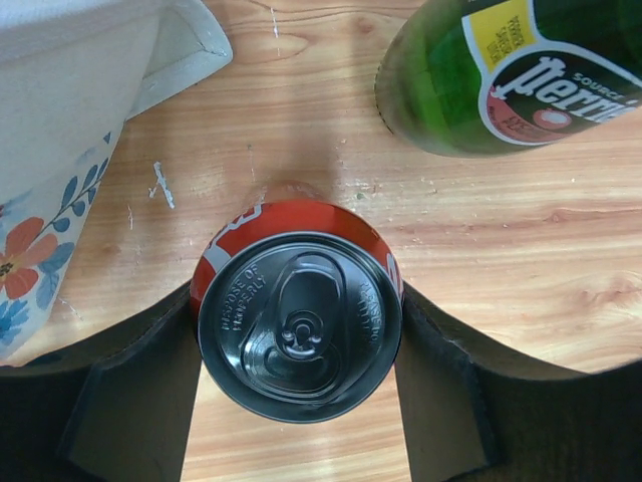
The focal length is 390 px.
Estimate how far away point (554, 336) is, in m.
0.254
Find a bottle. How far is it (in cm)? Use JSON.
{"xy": [483, 77], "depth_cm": 10.9}
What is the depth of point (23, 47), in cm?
10.6
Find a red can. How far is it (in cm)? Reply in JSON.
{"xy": [297, 291], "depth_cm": 10.4}
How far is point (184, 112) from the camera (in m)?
0.204
